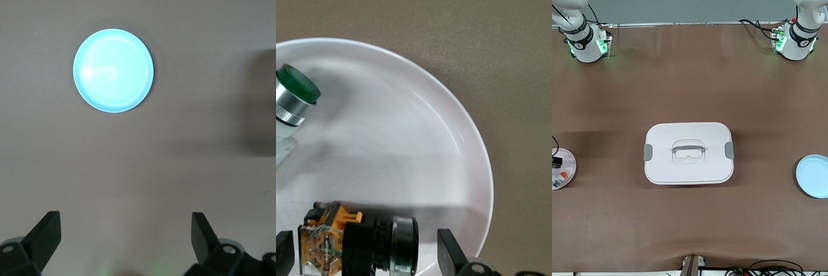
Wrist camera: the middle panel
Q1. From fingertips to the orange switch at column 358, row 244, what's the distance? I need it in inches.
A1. 1.2 in in a straight line.

